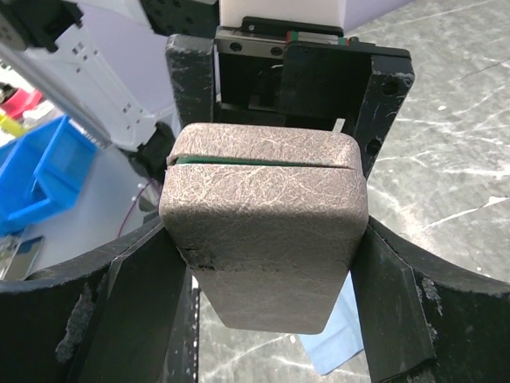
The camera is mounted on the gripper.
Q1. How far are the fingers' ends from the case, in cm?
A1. 4.4

